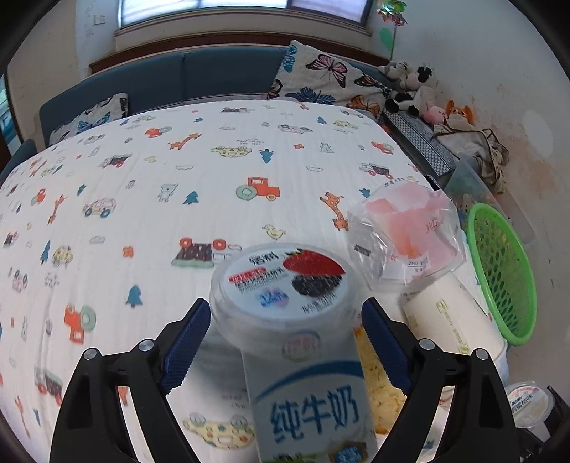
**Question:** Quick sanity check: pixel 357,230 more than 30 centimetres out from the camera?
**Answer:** nope

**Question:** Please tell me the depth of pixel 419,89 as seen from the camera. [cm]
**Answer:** 78.7 centimetres

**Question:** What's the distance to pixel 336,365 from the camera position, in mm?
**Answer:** 100 millimetres

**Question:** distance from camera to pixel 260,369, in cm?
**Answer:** 9.5 centimetres

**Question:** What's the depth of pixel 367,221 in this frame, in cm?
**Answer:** 17.1 centimetres

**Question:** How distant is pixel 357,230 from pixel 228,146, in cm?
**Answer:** 19.5 centimetres

